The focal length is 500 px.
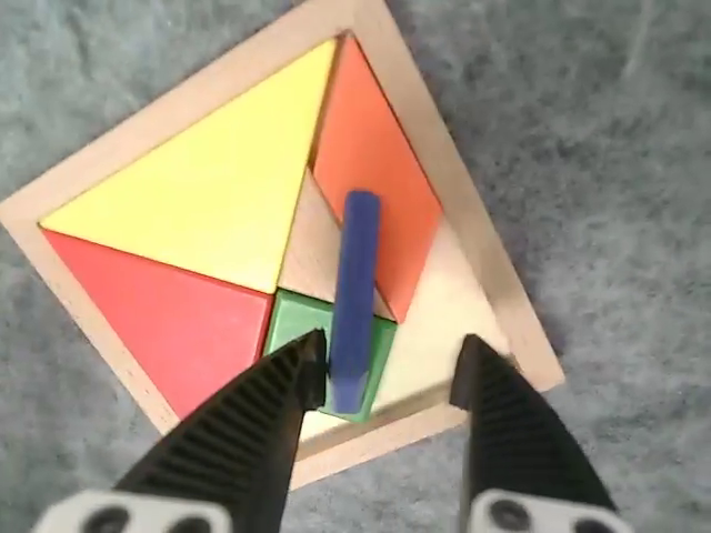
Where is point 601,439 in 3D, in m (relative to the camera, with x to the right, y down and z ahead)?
(0.078, 0.055, 0.156)

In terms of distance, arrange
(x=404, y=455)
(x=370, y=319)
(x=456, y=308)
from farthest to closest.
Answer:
(x=404, y=455), (x=456, y=308), (x=370, y=319)

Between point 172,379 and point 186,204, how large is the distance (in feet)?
0.19

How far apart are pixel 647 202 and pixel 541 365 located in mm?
52

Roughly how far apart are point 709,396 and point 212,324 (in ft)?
0.48

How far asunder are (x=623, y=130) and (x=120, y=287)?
145 mm

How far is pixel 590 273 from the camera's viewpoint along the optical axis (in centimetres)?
14.1

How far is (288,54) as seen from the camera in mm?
127

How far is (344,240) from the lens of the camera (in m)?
0.13

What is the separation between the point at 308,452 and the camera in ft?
0.54

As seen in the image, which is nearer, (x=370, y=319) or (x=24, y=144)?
(x=370, y=319)

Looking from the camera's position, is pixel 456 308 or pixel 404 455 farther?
pixel 404 455

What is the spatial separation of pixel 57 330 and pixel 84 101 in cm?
7.6

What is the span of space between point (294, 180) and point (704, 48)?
105 mm

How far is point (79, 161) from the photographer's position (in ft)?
0.47

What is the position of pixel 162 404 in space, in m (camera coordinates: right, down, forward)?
(-0.060, 0.047, 0.163)

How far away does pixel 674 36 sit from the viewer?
120 millimetres

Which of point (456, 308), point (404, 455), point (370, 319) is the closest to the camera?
point (370, 319)

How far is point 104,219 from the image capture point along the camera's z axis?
0.479 feet

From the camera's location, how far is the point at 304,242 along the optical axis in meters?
0.14

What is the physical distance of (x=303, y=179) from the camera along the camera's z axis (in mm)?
134

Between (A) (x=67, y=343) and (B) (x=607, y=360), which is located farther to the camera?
(A) (x=67, y=343)

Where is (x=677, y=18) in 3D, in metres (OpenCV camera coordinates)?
(0.077, -0.057, 0.119)
